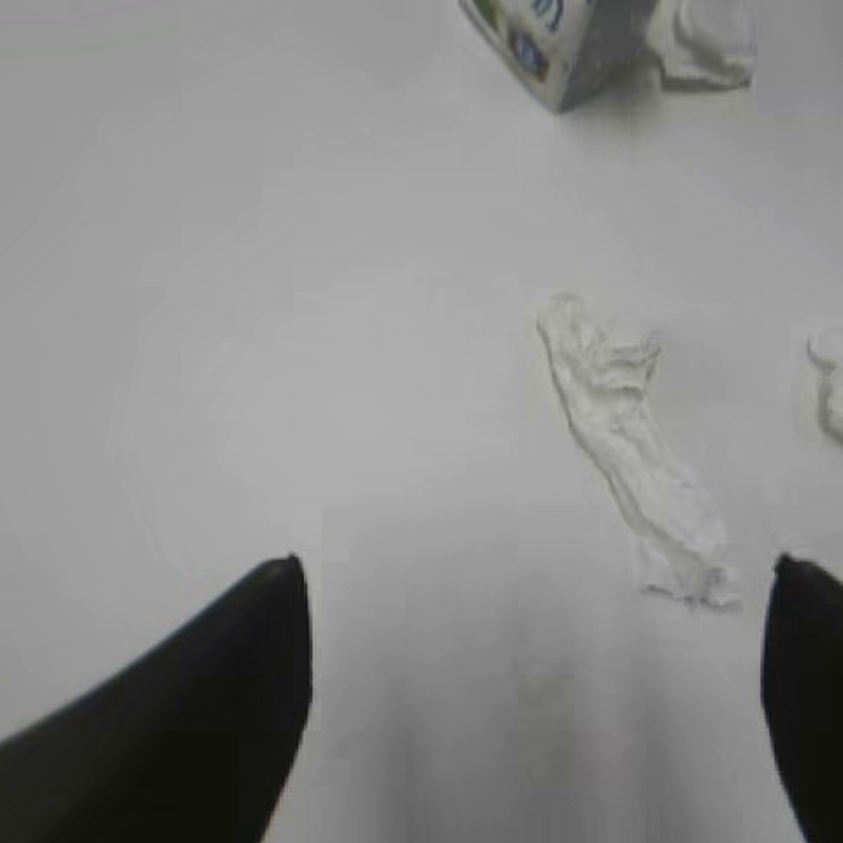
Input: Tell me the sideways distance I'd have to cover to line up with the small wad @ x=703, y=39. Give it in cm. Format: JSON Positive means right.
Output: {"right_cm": 6.6}
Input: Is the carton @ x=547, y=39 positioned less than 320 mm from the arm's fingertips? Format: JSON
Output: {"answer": true}
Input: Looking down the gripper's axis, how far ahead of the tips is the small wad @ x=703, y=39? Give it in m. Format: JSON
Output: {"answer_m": 0.261}
